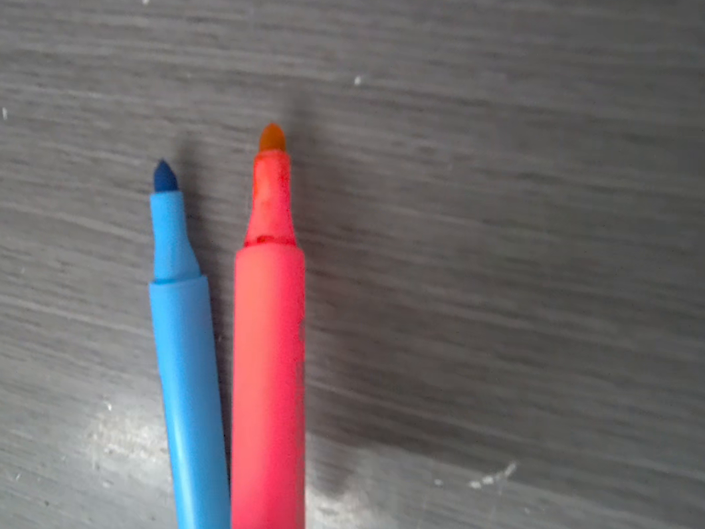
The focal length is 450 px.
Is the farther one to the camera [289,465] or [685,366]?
[685,366]

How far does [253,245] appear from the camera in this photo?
0.090m

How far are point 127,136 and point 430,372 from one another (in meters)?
0.095

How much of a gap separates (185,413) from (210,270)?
35 mm

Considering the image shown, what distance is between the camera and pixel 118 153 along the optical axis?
11.3 centimetres

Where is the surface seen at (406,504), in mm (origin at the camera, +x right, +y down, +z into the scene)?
(13, 59, 115)

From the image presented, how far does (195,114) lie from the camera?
0.109 m

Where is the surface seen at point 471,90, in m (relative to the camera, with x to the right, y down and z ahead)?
(0.023, -0.033, 0.103)

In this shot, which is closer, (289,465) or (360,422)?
(289,465)

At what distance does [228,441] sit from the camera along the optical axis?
11.7cm

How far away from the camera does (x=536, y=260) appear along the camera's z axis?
105 millimetres

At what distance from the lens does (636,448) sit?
0.107 meters

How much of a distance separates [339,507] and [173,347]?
0.199ft

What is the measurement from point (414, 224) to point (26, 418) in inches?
5.27

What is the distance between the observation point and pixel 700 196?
0.101 meters

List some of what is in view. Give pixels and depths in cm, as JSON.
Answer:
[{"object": "uncapped red pen", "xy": [270, 365], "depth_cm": 8.4}, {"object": "blue pen", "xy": [189, 385], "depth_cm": 10.6}]

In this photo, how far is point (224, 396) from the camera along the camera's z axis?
117 mm
